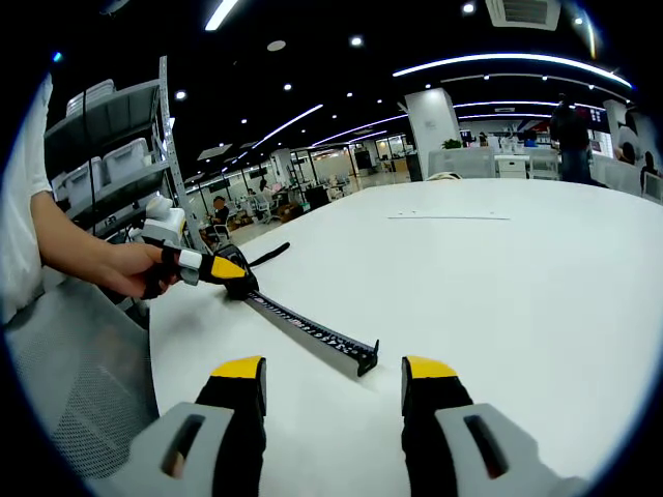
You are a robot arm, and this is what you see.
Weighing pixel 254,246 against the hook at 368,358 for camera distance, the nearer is the hook at 368,358.
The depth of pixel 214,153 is 460.2 centimeters.
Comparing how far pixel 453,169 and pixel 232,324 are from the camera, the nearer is pixel 232,324.
